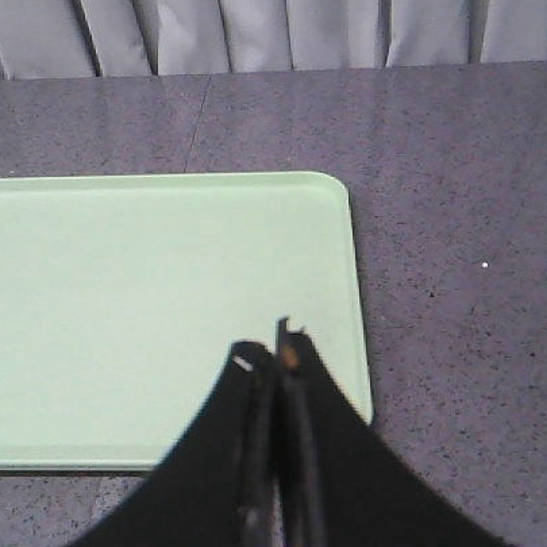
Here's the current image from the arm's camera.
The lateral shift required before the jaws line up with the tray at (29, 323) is 0.15 m to the left.
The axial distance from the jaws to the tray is 0.27 m.
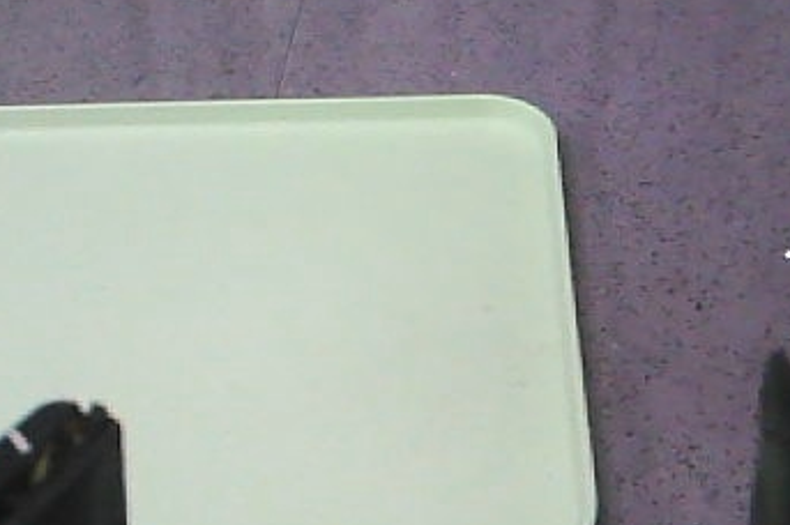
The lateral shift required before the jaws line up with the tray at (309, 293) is 0.04 m to the left.
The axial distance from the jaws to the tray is 0.30 m.
